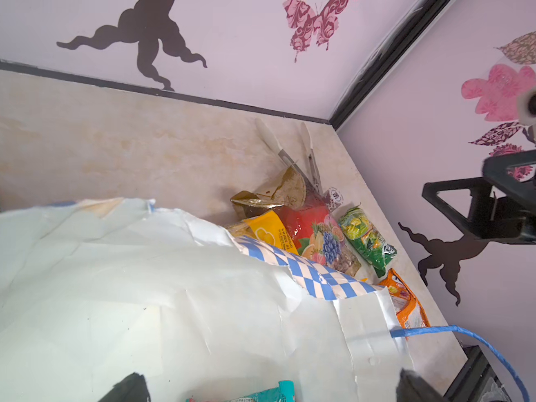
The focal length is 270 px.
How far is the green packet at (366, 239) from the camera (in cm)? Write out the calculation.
True span ≈ 13.5 cm
Edges: (345, 213), (387, 263)
Span in the image = √((387 - 345)² + (263 - 213)²) = 65 px
Depth = focal length · true span / span in the image = 270 · 13.5 / 65 = 56.1 cm
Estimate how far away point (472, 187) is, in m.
0.30
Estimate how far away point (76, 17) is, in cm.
41.5
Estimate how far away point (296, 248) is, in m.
0.45
